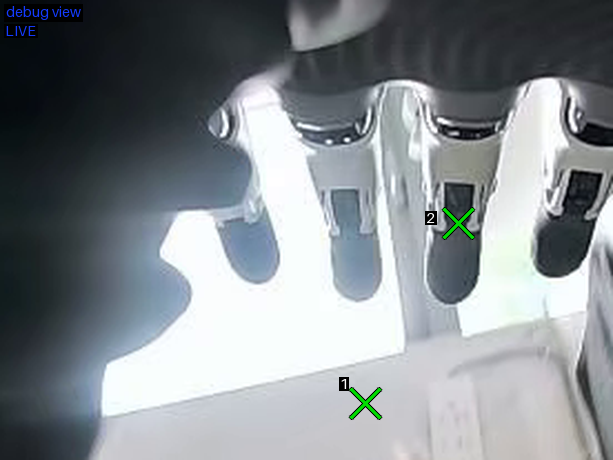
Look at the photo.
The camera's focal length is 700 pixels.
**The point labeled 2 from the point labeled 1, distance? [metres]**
0.875 m

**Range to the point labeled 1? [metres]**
1.005 m

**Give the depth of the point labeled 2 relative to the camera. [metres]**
0.169 m

